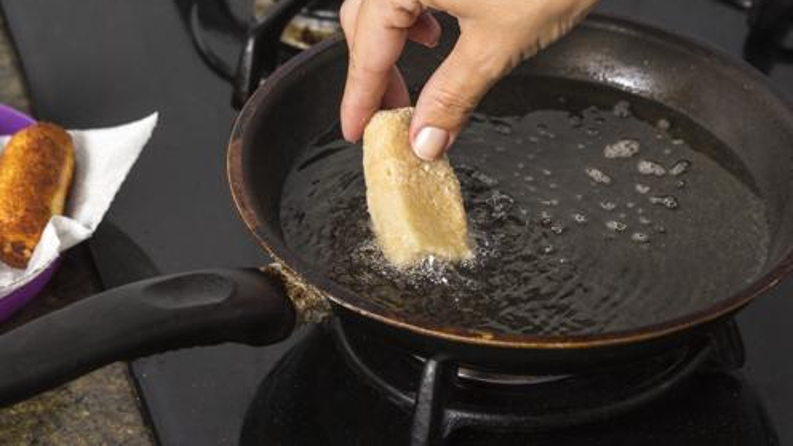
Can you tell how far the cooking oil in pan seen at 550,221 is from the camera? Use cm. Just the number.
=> 89.3
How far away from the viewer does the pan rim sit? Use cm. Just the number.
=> 76.1
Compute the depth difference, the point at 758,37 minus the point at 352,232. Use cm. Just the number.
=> 22.5
